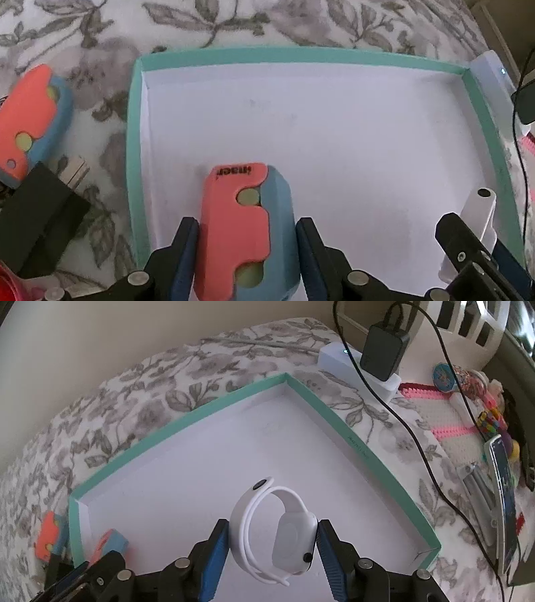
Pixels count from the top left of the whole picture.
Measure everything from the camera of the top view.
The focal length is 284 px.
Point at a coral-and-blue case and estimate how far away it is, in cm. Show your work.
Position in the image: (245, 237)
Edge pixels: (199, 238), (296, 238)
Span in pixels = 296 - 199 = 97 px
Physical span ≈ 3.9 cm
Distance = focal length × physical span / span in pixels = 284 × 3.9 / 97 = 11.4 cm
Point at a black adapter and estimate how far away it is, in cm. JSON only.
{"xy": [35, 224], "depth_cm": 9.8}
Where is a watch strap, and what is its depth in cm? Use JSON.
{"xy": [477, 210], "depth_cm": 12.0}
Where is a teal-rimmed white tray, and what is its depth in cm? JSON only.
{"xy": [292, 56], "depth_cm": 16.6}
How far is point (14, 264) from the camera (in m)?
0.087
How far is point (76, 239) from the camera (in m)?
0.132
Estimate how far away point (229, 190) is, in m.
0.121
